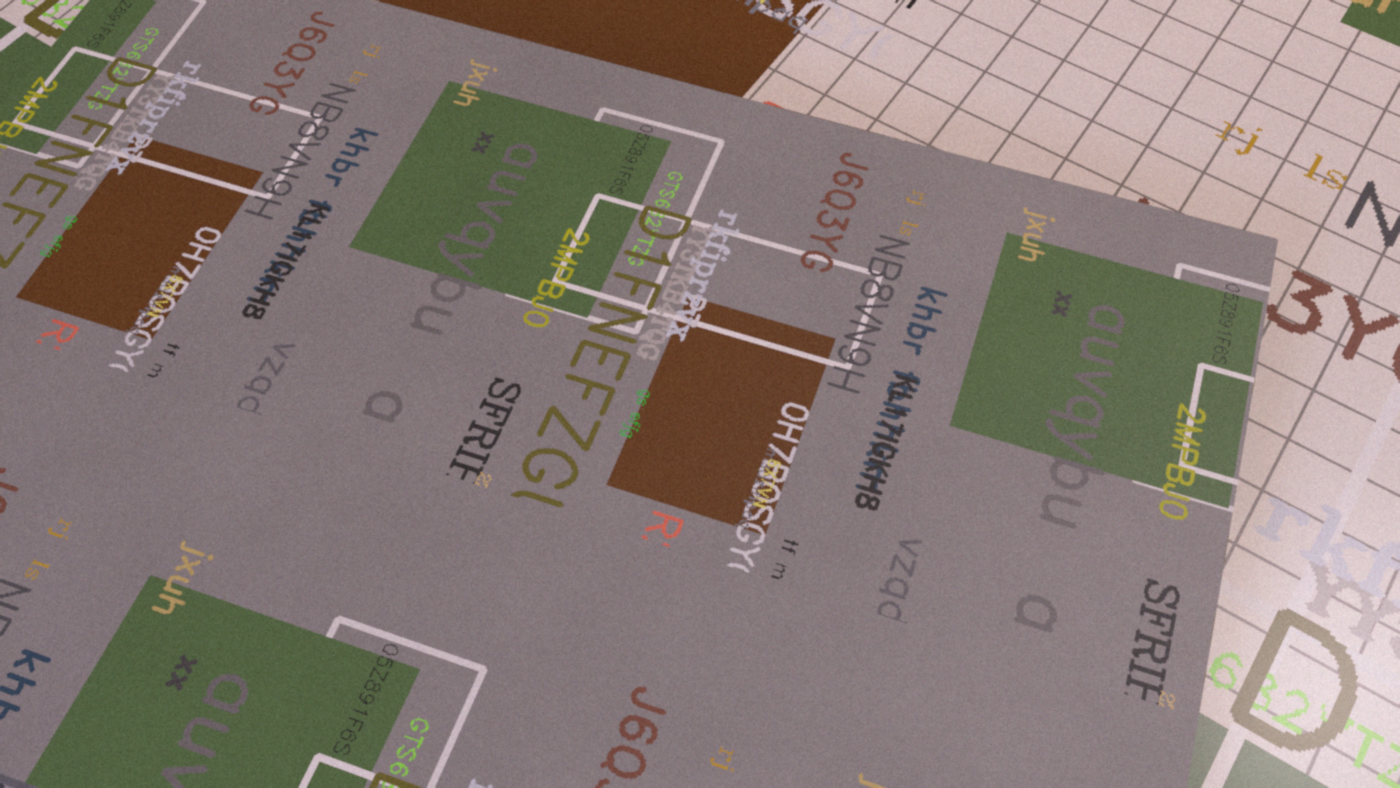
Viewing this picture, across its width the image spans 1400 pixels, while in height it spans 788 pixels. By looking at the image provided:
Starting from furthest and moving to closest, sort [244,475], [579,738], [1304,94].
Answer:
[1304,94]
[244,475]
[579,738]

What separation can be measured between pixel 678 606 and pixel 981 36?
13.7 cm

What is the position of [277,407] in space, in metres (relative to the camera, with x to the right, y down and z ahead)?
(-0.064, 0.002, 0.212)

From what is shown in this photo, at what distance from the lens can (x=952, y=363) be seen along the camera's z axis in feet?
0.714

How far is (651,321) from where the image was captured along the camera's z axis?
0.221 meters

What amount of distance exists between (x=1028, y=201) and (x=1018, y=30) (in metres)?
0.053

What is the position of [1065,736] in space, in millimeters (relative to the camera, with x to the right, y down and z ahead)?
(49, 46, 187)

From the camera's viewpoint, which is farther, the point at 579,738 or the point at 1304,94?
the point at 1304,94

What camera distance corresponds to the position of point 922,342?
0.220 m

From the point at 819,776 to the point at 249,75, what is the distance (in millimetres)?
158

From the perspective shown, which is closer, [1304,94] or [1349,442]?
[1349,442]

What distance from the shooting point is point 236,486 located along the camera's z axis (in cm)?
20.5

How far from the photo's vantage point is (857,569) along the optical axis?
0.199 m

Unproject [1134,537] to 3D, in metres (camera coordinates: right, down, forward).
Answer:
(0.063, 0.021, 0.202)

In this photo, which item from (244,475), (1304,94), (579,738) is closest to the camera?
(579,738)

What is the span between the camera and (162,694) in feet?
0.619

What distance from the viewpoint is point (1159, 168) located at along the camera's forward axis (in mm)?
253

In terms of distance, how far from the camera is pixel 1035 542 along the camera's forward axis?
0.202m

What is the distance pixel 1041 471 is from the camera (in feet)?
0.682

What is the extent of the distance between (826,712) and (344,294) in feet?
0.332

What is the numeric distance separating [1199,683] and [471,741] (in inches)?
3.91

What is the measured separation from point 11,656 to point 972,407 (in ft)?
0.467

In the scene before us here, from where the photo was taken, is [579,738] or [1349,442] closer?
[579,738]
